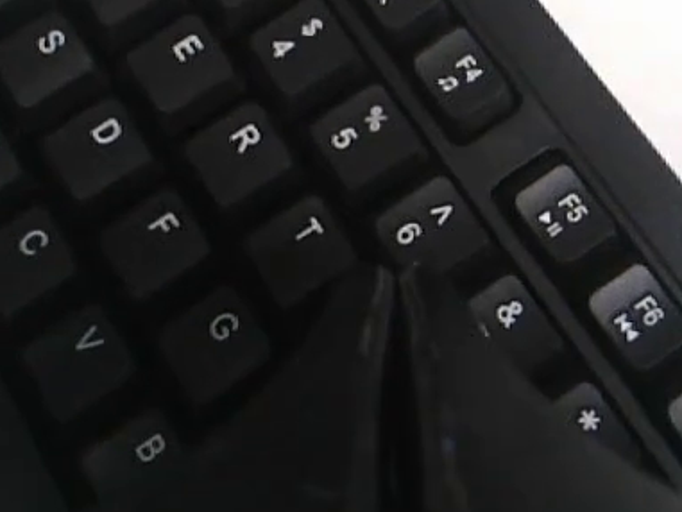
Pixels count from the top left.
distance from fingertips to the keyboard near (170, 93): 0.061 meters.
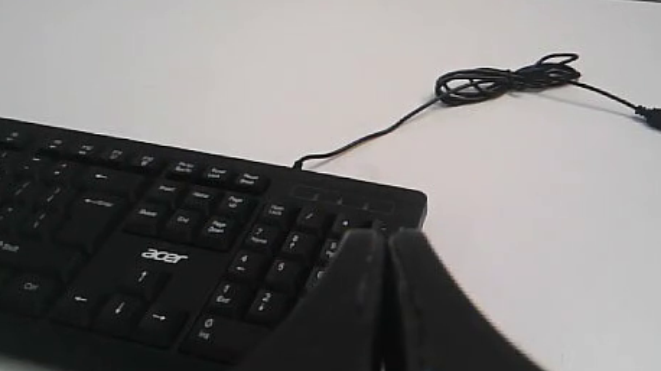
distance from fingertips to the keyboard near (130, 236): 0.271 meters.
